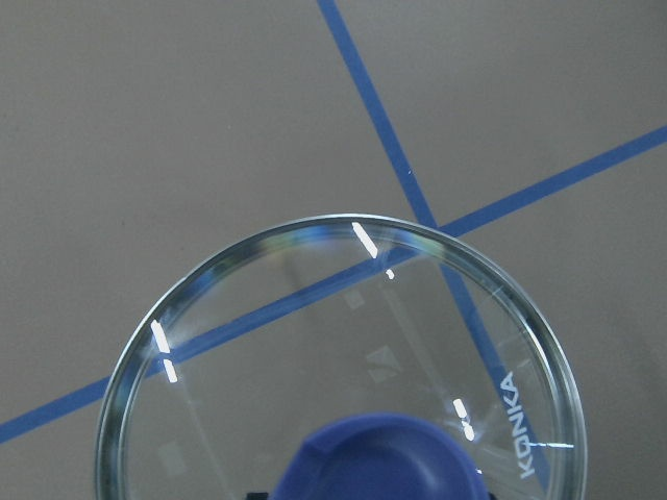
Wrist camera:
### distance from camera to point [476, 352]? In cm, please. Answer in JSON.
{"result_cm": 29.2}

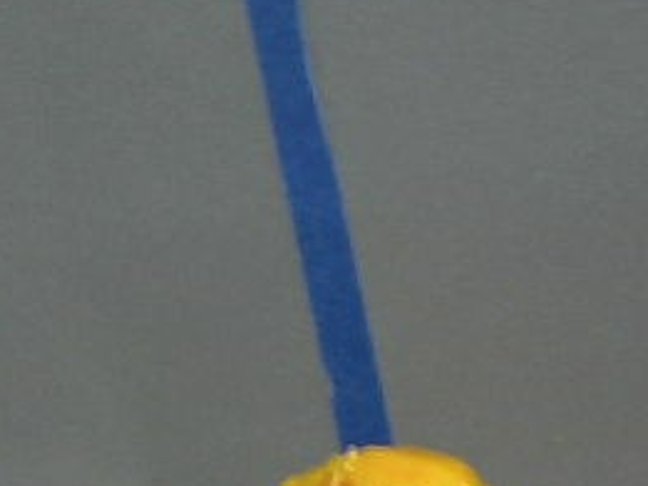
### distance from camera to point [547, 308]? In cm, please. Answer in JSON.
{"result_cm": 21.1}

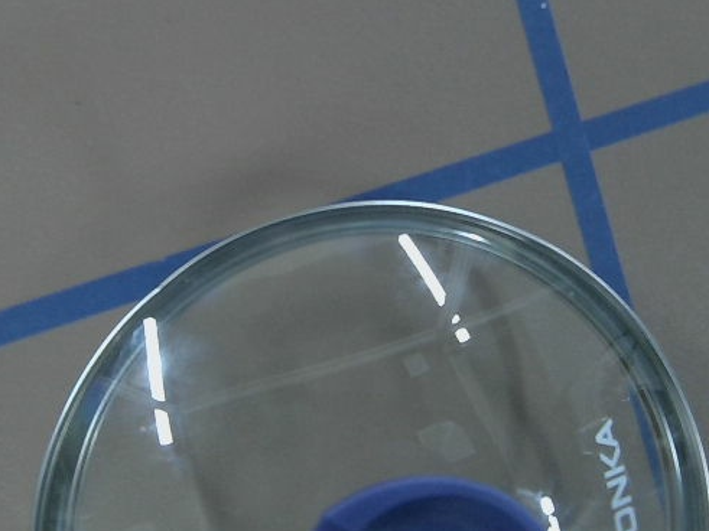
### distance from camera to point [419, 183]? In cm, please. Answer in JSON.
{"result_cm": 20.9}

